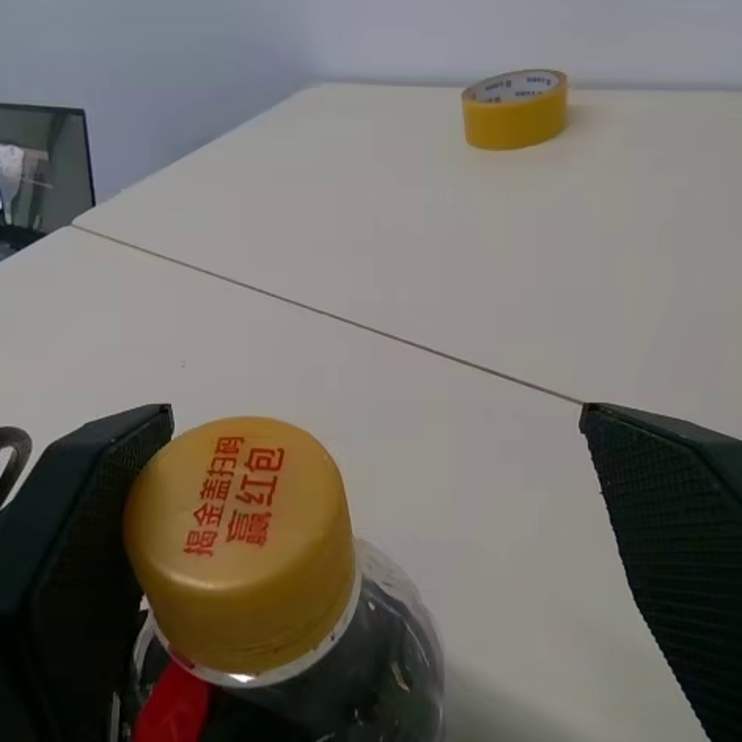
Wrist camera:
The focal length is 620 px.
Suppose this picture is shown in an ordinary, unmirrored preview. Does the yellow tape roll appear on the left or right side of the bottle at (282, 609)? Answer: Right
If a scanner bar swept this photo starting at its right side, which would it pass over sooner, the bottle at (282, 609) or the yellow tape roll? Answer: The yellow tape roll
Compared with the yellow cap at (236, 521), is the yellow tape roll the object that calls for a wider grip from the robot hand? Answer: Yes
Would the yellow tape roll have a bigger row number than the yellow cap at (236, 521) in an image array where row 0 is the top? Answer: No
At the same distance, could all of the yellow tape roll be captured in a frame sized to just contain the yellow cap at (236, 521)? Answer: No
